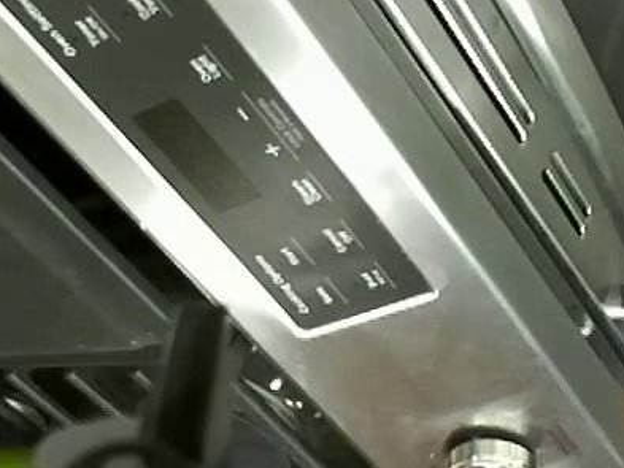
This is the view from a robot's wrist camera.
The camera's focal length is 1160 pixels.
Estimate the camera's range to pixel (16, 387).
Answer:
about 0.730 m
So how far away from us is pixel (23, 243) in this picture?
Answer:
about 0.571 m
Could you tell me how far apart pixel (445, 443) and pixel (437, 276) really are?
Answer:
about 0.136 m
How far is pixel (400, 95) to pixel (23, 243)?
Answer:
about 0.202 m
what's the real distance pixel (57, 291) to pixel (16, 387)
Answer:
about 0.155 m
depth check: pixel (413, 430) beyond pixel (437, 276)? True or false?
Answer:
true
I'm checking: pixel (445, 443) further than 0.3 m from the camera? True or false?
Answer:
true
